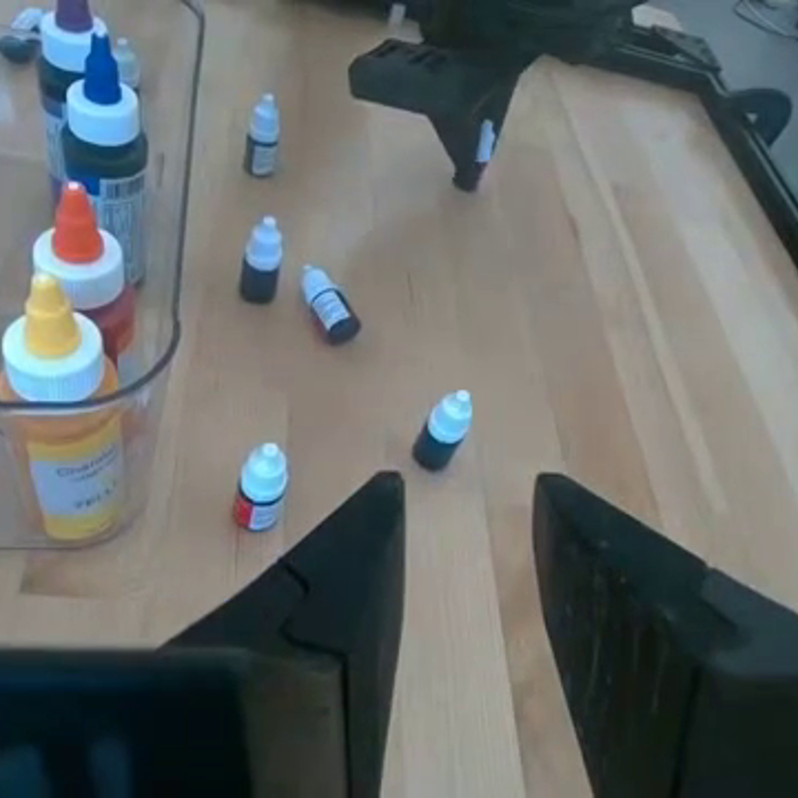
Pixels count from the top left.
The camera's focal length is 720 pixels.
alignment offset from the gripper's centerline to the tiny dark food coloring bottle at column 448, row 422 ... Right 10 millimeters; down 66 millimeters
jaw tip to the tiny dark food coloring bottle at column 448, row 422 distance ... 209 millimeters
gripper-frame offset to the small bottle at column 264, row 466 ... Left 62 millimeters; down 64 millimeters; forward 149 millimeters
